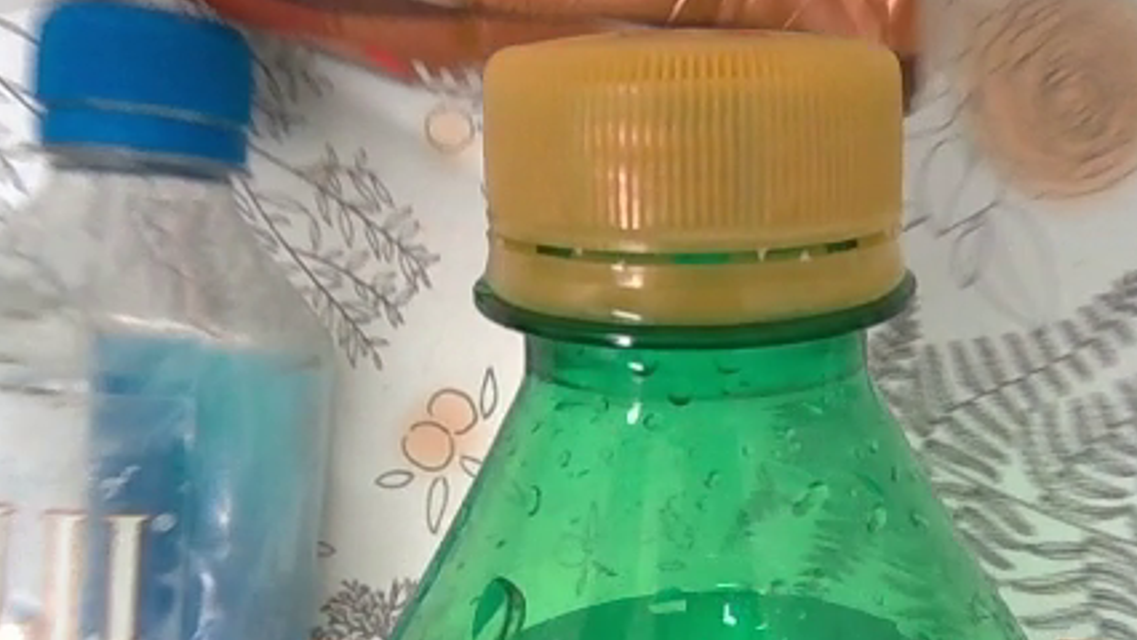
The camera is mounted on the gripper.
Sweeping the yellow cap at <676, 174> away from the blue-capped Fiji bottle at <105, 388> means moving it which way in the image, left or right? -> Right
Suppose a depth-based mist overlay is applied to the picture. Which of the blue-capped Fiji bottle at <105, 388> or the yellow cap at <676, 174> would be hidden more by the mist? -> The blue-capped Fiji bottle
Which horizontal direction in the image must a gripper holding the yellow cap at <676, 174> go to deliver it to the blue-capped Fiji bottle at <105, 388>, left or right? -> Left
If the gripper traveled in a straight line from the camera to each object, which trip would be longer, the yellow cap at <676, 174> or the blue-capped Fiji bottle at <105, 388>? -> The blue-capped Fiji bottle
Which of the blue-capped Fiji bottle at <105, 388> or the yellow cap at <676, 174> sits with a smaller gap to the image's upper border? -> The yellow cap
